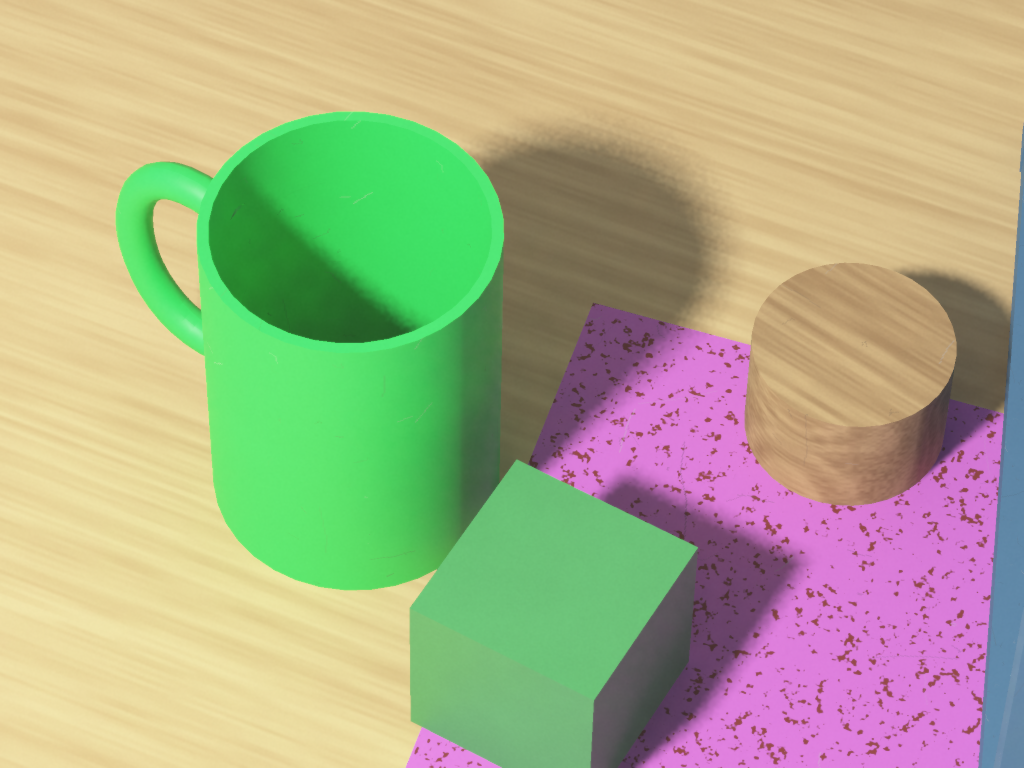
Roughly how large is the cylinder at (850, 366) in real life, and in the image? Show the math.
Physical size ≈ 6.5 cm
Edges: (829, 503), (866, 264)
Apparent size = √((866 − 829)² + (503 − 264)²) = 242 px
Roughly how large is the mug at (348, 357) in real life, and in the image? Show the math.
Physical size ≈ 13.0 cm
Edges: (280, 126), (414, 578)
Apparent size = √((414 − 280)² + (578 − 126)²) = 471 px
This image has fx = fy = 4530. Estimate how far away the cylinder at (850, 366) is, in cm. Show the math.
Distance = focal length × physical size / apparent size = 4530 × 6.5 / 242 = 121.7 cm
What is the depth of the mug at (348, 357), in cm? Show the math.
Distance = focal length × physical size / apparent size = 4530 × 13.0 / 471 = 125.0 cm
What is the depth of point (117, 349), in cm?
125.2
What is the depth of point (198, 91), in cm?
130.7
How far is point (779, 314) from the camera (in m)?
1.22
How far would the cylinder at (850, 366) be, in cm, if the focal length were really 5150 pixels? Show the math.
Distance = focal length × physical size / apparent size = 5150 × 6.5 / 242 = 138.3 cm
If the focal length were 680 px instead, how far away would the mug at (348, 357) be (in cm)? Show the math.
Distance = focal length × physical size / apparent size = 680 × 13.0 / 471 = 18.8 cm
